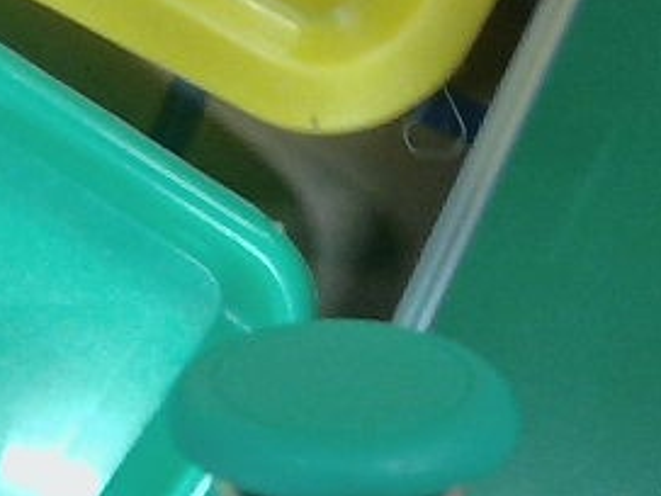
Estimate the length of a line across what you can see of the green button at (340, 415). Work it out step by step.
Actual size ≈ 4.1 cm
Edges: (171, 415), (516, 415)
Apparent size = 516 − 171 = 345 px
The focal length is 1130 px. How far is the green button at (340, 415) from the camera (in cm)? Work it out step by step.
Distance from the camera = focal length × actual size ÷ apparent size = 1130 × 4.1 ÷ 345 = 13.4 cm
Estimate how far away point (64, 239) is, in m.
0.284
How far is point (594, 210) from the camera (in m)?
0.217
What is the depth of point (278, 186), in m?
0.285
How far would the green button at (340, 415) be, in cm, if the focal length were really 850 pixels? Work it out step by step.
Distance from the camera = focal length × actual size ÷ apparent size = 850 × 4.1 ÷ 345 = 10.1 cm
